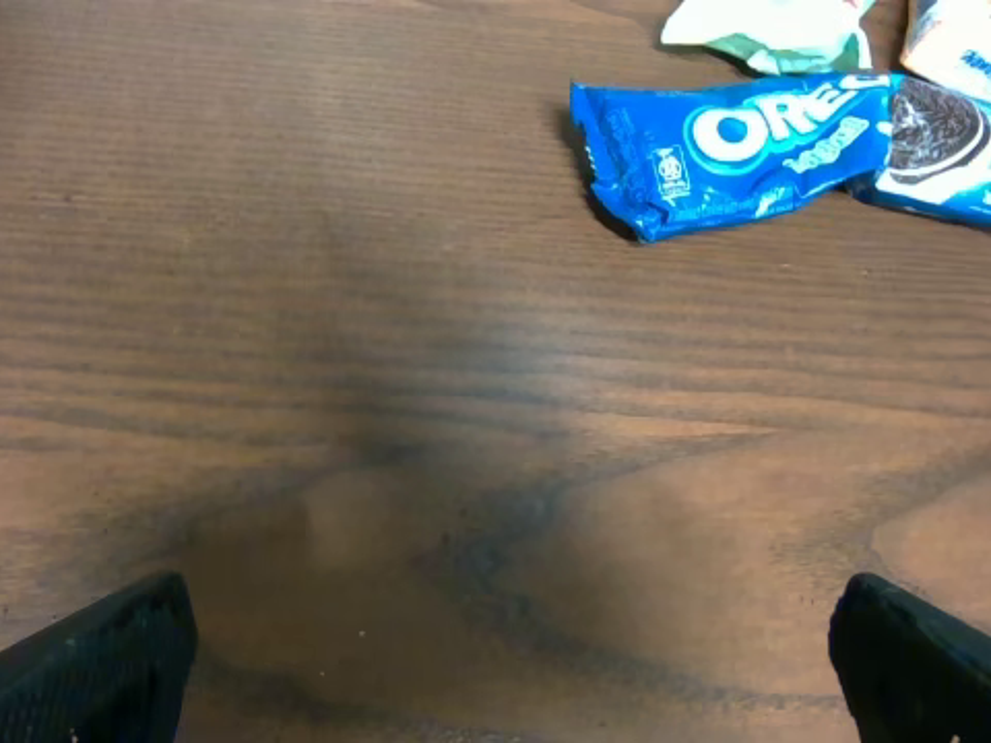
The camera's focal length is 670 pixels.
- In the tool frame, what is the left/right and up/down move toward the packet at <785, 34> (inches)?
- Right 4.2 inches, then up 3.0 inches.
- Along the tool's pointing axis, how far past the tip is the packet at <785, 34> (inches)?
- 8.5 inches.
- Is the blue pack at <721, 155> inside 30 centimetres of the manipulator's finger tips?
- Yes.
